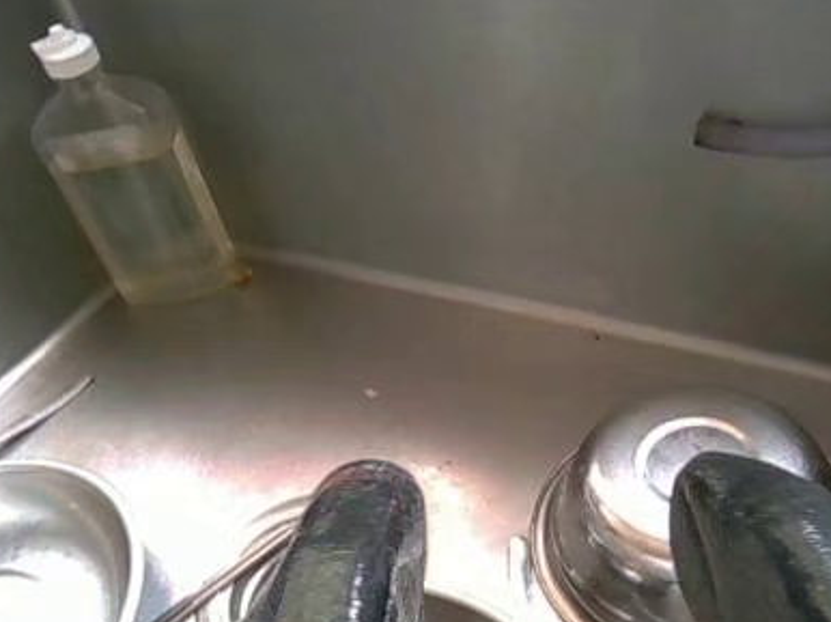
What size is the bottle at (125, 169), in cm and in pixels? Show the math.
True size ≈ 17.1 cm
Opposite edges: (54, 26), (189, 297)
Size in the image = √((189 − 54)² + (297 − 26)²) = 303 px
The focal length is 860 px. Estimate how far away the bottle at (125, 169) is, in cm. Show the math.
Depth = focal length × true size ÷ size in the image = 860 × 17.1 ÷ 303 = 48.5 cm
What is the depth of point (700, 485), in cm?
9.1
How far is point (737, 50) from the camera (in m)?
0.339
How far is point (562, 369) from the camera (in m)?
0.462
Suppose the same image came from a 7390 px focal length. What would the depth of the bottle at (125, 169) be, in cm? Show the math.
Depth = focal length × true size ÷ size in the image = 7390 × 17.1 ÷ 303 = 417.1 cm
